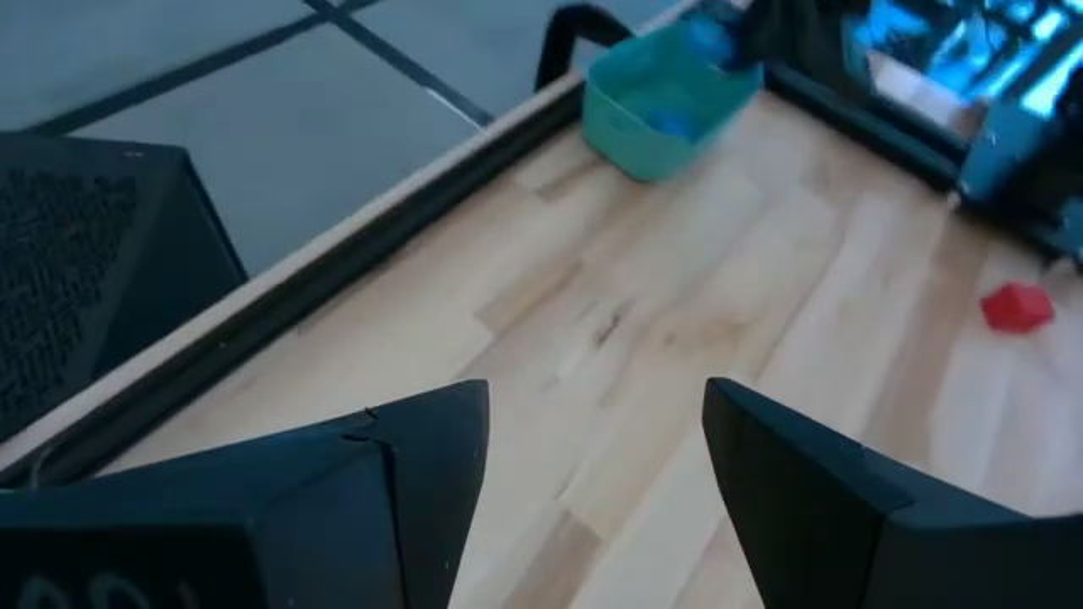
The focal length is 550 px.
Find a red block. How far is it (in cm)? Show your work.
Position in the image: (1017, 307)
Edges: (1005, 284), (1029, 331)
Span in the image = √((1029 - 1005)² + (331 - 284)²) = 53 px
Physical span ≈ 4.2 cm
Depth = focal length · physical span / span in the image = 550 · 4.2 / 53 = 43.6 cm
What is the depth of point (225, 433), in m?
0.299
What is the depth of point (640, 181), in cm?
46.3
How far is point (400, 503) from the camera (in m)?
0.064
